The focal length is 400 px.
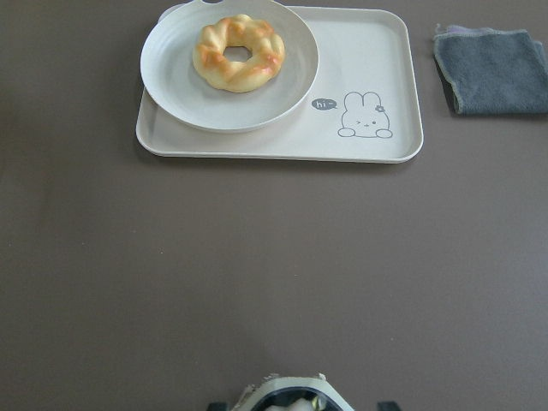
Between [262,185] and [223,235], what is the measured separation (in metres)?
0.07

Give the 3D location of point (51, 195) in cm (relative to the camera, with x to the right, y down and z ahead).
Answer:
(-22.7, -1.2, 40.5)

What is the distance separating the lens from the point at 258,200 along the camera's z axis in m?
0.41

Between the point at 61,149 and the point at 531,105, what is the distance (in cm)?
51.9

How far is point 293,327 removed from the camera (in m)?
0.35

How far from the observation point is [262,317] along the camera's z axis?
0.36 metres

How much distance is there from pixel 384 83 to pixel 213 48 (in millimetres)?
202

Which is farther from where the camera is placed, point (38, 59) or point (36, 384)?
point (38, 59)

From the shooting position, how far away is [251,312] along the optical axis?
35.9cm

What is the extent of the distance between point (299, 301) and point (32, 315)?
24.0cm

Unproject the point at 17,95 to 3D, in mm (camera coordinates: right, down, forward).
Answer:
(-295, -129, 455)

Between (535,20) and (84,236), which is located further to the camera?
(535,20)

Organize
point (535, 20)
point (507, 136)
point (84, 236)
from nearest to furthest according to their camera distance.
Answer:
point (84, 236) → point (507, 136) → point (535, 20)

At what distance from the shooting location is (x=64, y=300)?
0.36 metres

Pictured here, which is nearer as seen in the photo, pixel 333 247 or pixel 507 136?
pixel 333 247

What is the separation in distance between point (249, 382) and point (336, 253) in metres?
0.14

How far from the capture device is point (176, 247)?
0.38 m

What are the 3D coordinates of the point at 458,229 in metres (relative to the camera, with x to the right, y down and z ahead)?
(0.182, 0.022, 0.395)

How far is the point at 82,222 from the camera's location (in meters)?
0.39

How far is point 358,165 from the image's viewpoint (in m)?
0.42

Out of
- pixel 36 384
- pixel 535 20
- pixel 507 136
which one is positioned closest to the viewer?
pixel 36 384

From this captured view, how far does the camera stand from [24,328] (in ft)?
1.15

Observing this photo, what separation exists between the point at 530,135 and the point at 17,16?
0.64 m
